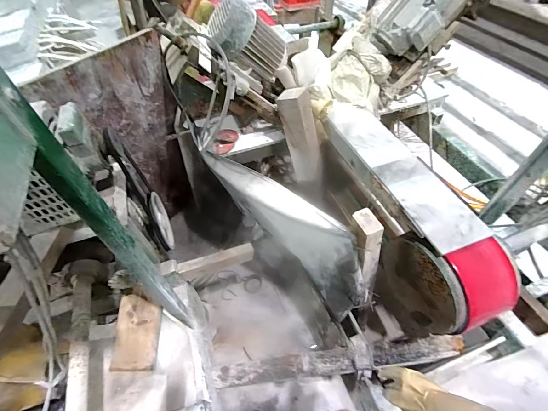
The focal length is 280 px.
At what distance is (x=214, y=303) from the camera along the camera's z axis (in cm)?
136.9

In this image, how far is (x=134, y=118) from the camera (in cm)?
111.7

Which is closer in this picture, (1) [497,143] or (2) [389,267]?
(2) [389,267]

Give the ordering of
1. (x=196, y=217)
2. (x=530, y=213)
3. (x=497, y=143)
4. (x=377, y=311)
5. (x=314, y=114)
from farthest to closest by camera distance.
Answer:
1. (x=497, y=143)
2. (x=196, y=217)
3. (x=377, y=311)
4. (x=530, y=213)
5. (x=314, y=114)

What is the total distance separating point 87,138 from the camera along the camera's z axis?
2.194 ft

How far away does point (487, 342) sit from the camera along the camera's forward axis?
852 millimetres

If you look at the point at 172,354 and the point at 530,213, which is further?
the point at 530,213

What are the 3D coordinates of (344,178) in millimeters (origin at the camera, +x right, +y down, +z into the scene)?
(277, -106, 1115)

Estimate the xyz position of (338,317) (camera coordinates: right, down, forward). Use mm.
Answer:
(242, 422, 1066)

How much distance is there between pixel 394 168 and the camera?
81.2cm

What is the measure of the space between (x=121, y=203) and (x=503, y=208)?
1.284 meters

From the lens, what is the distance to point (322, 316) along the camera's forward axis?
114.6cm

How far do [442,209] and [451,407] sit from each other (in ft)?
1.480

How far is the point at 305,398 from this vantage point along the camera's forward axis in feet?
3.649

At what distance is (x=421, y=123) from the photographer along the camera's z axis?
4.695 feet

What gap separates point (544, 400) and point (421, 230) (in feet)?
3.387

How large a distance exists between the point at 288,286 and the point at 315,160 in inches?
25.24

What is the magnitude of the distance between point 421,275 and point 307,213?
381 mm

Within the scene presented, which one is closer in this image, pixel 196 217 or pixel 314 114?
pixel 314 114

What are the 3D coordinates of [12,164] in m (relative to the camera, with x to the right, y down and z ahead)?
(-0.270, -0.042, 0.293)

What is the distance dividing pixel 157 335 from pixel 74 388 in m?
0.265

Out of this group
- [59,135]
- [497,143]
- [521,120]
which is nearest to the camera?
[59,135]

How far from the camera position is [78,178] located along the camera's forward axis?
42.2 cm
